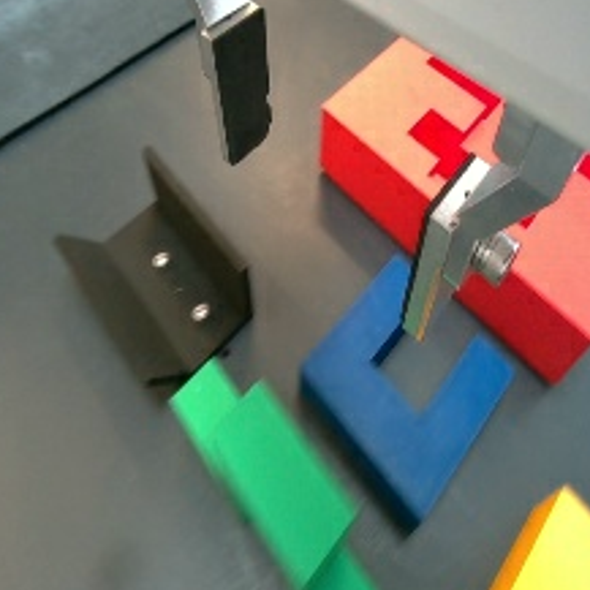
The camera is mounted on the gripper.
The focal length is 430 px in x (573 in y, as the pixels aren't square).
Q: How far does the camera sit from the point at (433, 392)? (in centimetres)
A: 29.6 centimetres
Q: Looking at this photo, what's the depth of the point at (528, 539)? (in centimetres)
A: 23.5 centimetres
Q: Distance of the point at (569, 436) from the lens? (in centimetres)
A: 28.2 centimetres
